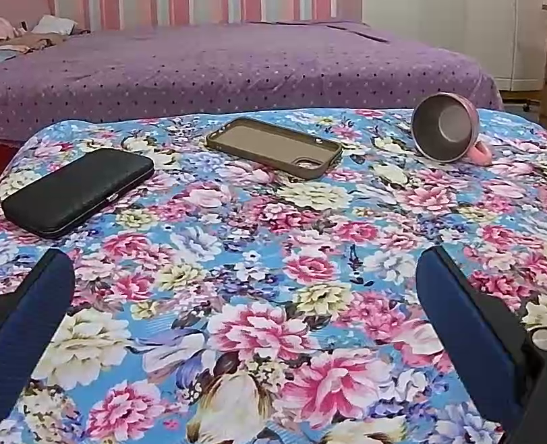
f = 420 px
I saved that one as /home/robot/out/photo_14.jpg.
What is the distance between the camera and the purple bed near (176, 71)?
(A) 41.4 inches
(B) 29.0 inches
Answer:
A
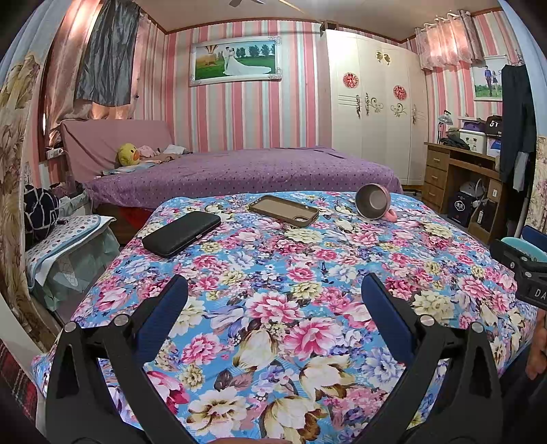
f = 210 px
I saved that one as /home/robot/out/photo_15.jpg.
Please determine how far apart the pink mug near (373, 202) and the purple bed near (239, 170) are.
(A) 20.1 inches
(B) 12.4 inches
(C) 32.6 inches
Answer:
C
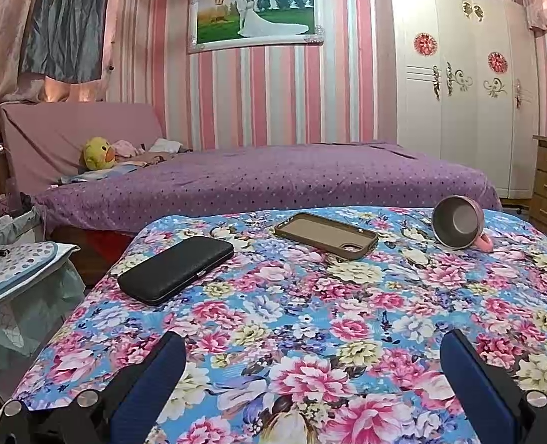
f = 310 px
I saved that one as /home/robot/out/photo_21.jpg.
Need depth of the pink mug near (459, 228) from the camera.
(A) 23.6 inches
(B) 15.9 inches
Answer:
B
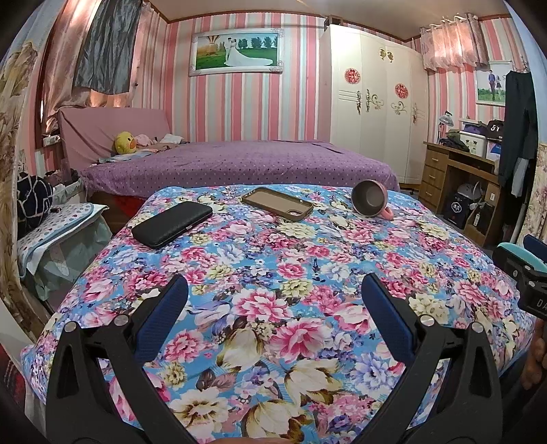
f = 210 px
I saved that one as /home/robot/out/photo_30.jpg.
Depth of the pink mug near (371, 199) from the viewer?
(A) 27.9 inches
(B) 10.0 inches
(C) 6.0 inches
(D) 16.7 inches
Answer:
D
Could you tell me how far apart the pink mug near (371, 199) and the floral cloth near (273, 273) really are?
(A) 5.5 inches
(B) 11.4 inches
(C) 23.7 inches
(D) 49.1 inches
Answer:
B
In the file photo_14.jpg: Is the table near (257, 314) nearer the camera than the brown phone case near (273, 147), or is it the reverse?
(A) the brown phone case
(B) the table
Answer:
B
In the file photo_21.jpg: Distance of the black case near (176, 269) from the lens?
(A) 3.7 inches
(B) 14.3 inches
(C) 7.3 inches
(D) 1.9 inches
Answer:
B
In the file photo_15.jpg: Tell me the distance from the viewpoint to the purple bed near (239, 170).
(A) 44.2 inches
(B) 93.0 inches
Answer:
A
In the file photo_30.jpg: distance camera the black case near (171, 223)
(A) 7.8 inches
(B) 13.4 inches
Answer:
B
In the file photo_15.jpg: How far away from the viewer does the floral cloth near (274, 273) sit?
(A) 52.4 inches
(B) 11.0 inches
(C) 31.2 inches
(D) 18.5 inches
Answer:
B
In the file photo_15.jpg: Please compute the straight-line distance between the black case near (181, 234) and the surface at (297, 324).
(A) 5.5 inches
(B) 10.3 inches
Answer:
B
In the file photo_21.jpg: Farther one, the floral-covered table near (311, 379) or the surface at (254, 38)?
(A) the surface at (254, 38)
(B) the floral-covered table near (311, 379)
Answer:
A
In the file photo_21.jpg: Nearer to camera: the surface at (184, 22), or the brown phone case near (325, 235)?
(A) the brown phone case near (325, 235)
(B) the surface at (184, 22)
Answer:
A
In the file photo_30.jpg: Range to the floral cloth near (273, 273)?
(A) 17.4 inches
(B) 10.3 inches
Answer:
B
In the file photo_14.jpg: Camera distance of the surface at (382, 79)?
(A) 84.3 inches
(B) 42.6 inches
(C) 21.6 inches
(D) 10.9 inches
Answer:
B
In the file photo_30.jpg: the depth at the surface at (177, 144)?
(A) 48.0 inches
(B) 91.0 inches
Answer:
B
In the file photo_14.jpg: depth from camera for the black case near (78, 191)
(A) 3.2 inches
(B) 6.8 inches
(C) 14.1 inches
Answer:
C
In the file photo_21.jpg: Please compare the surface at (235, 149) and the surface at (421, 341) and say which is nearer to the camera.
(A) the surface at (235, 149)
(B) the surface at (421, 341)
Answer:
B
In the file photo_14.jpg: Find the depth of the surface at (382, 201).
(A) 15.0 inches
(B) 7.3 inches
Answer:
A
